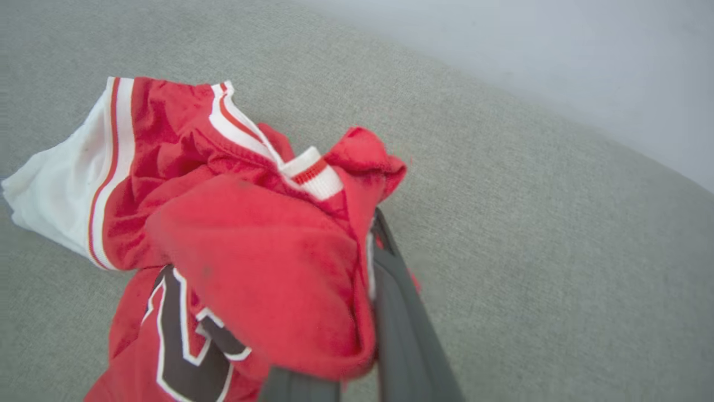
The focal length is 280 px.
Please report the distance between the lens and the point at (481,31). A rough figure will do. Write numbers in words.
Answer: Forty-one centimetres.
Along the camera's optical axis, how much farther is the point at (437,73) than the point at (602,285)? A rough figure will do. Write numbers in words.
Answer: Nine centimetres.
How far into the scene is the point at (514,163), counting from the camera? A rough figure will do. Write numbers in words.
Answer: Twenty-five centimetres.
